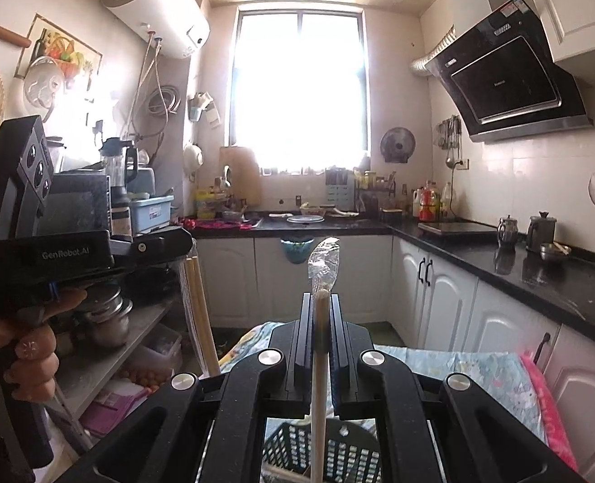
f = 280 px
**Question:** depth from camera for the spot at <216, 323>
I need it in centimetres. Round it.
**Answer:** Approx. 168 cm

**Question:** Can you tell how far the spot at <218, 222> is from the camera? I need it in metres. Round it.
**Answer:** Approx. 1.66 m

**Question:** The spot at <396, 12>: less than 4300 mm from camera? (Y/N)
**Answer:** Y

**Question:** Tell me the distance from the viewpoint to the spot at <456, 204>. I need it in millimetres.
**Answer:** Approx. 1701 mm

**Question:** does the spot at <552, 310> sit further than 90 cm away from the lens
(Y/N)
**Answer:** N

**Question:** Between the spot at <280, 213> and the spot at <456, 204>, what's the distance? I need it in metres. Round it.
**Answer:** Approx. 1.27 m

